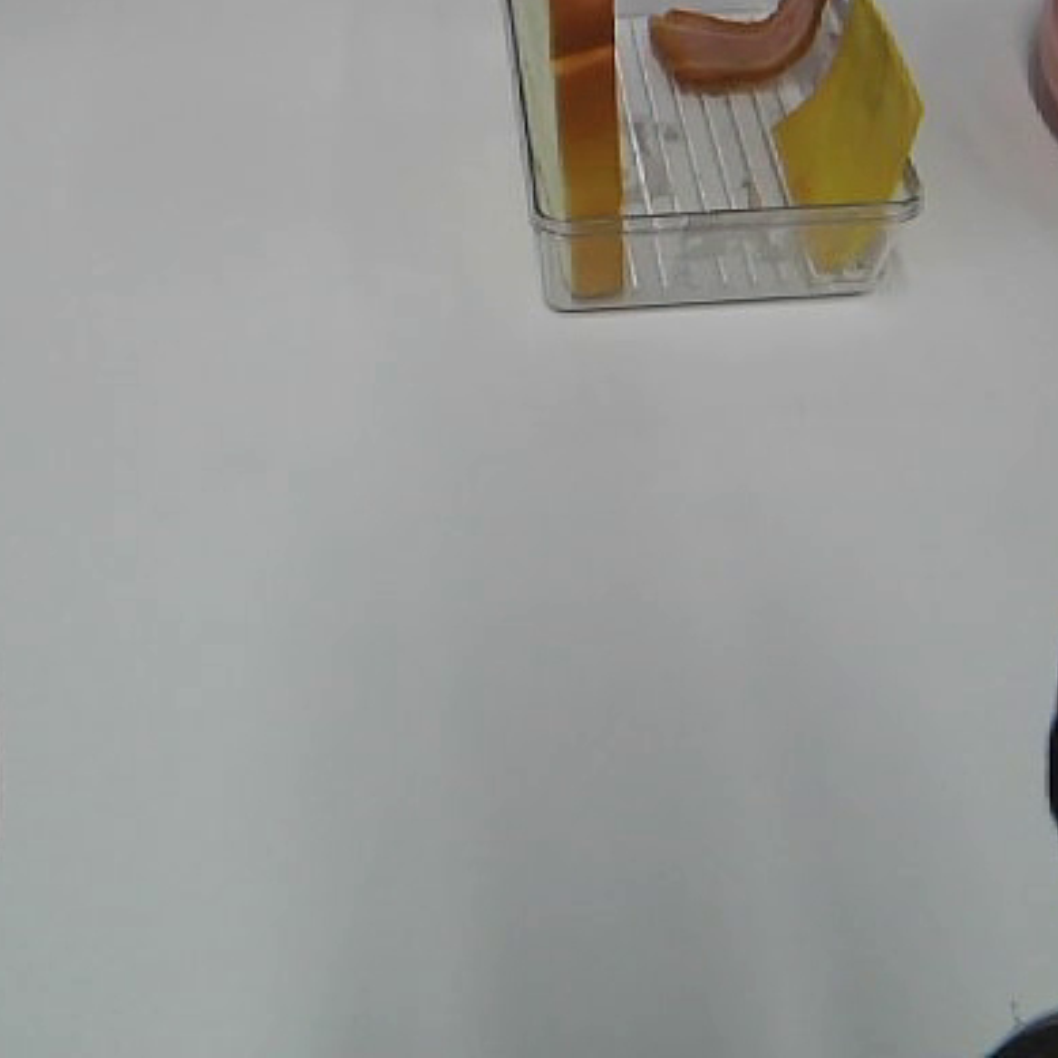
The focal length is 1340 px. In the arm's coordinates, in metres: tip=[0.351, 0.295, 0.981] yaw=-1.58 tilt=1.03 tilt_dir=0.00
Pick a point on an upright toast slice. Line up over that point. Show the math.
Upright toast slice: at (569, 28)
Going straight down, the gripper lands: below the picture
Offset right in the picture ≈ 0.016 m
Offset up in the picture ≈ 0.283 m
Picture right, in the arm's axes = (cos(yaw), sin(yaw)) = (cos(-1.58), sin(-1.58)) = (-0.009, -1.000)
Picture up, in the arm's axes = (-sin(yaw), cos(yaw)) = (1.000, -0.009)
Move = offset right × picture right + offset up × picture up = 0.016 × (-0.009, -1.000) + 0.283 × (1.000, -0.009) = (0.283, -0.019) m
Goal = tip + move = (0.351, 0.295) + (0.283, -0.019) = (0.634, 0.276) m
Distance to move = √(0.283² + (-0.019)²) = 0.284 m
Lined up before moving (within 0.02 m)? 0.284 ≥ 0.02, so no
